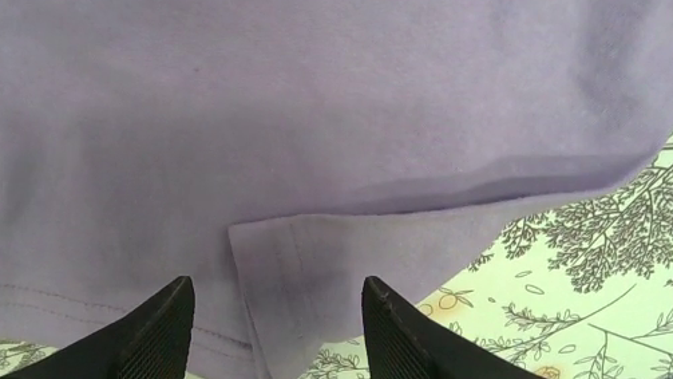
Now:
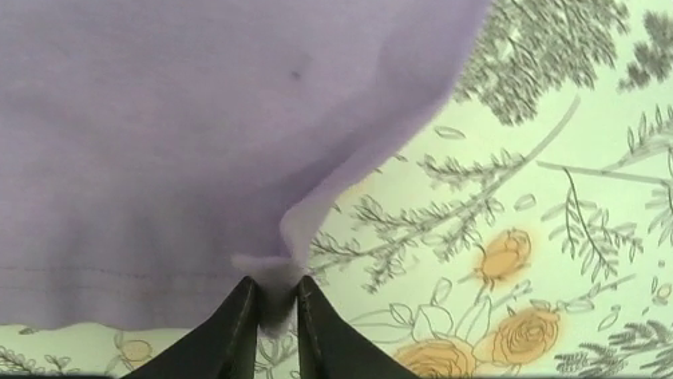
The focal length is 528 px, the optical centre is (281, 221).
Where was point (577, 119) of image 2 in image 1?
[628, 299]
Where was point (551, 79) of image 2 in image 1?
[622, 267]
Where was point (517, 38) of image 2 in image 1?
[610, 234]
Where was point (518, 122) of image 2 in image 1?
[586, 292]
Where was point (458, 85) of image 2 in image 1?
[555, 258]
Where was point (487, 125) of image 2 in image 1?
[564, 289]
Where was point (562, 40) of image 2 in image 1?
[640, 242]
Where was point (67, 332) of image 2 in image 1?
hidden
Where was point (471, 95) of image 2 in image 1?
[561, 267]
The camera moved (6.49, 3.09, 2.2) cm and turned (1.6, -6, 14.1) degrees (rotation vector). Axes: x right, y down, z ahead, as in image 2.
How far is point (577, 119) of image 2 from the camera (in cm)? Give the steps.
In image 1: (628, 299)
Lens distortion: small
Corrected for the turn = (628, 299) rotated by (-1.6, 6, -14.1) degrees = (725, 219)
Parallax in x = 725 - 577 = 148 px
Pixels from centre = 725 - 281 = 444 px
Depth = (focal length × move right - pixels from centre × move ahead) / parallax = (528 × 6.49 - 444 × 2.2) / 148 = (3426.72 - 976.8) / 148 = 2449.92 / 148 = 16.6 cm
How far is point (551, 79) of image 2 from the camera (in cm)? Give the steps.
In image 1: (622, 267)
Lens distortion: small
Corrected for the turn = (622, 267) rotated by (-1.6, 6, -14.1) degrees = (709, 188)
Parallax in x = 709 - 551 = 158 px
Pixels from centre = 709 - 281 = 428 px
Depth = (focal length × move right - pixels from centre × move ahead) / parallax = (528 × 6.49 - 428 × 2.2) / 158 = (3426.72 - 941.6) / 158 = 2485.12 / 158 = 15.7 cm
